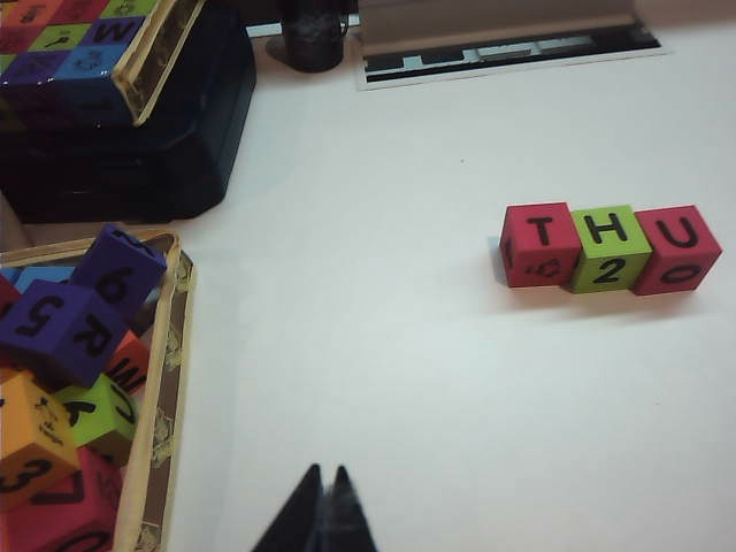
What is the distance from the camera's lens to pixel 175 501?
365mm

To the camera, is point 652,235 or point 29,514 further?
point 652,235

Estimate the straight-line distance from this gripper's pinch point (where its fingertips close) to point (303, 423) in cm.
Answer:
31.0

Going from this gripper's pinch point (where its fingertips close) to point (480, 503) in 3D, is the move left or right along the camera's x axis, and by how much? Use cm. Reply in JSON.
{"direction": "right", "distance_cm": 7.8}

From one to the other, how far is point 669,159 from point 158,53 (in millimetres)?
522

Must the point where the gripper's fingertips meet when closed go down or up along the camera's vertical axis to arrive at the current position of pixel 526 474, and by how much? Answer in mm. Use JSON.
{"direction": "down", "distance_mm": 97}

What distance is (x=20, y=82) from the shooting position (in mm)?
446

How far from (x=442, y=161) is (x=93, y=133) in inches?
13.31

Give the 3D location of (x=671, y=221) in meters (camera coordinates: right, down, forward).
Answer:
(0.236, -0.045, 0.422)

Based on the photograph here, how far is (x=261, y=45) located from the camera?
734mm

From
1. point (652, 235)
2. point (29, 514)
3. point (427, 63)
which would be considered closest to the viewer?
point (29, 514)

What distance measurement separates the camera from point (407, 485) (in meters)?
0.360

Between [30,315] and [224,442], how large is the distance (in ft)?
0.513

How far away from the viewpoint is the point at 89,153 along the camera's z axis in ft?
1.532

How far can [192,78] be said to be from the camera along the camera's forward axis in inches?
20.64

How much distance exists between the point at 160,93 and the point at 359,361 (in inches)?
12.93

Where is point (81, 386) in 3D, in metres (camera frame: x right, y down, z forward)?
(-0.205, 0.076, 0.364)

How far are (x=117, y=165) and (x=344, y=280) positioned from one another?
0.749ft

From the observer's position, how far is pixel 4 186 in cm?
50.0

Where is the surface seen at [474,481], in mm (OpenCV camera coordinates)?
(66, 140, 359)

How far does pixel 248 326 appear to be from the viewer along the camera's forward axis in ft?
1.476

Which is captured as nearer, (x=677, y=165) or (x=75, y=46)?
(x=75, y=46)

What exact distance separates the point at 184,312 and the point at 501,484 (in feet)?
0.959

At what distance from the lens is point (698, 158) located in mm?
536

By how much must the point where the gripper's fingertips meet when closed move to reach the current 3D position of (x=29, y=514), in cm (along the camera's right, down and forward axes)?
(-19.7, 10.2, 21.3)

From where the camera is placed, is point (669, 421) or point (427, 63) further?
point (427, 63)

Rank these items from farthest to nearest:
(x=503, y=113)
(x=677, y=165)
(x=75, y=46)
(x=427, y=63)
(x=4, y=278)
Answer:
(x=427, y=63)
(x=503, y=113)
(x=677, y=165)
(x=75, y=46)
(x=4, y=278)
